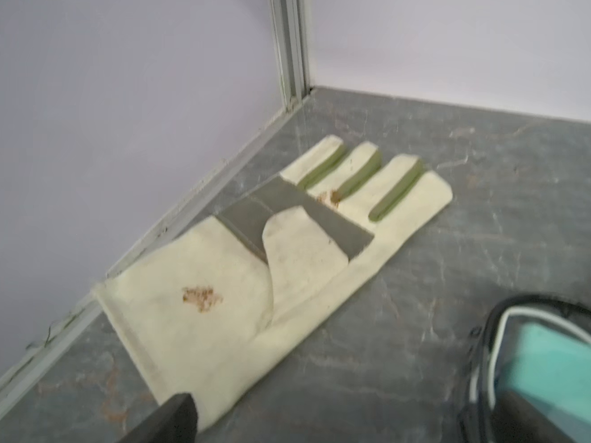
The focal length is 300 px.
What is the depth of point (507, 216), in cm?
24.9
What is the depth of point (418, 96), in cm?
41.5
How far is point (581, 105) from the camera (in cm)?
38.5
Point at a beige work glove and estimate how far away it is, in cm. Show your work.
Position in the image: (274, 273)
Opposite edges: (137, 366), (435, 173)
Apparent size = √((435 - 137)² + (366 - 173)²) = 355 px
Real size ≈ 26.4 cm
Depth = focal length · real size / apparent size = 300 · 26.4 / 355 = 22.3 cm
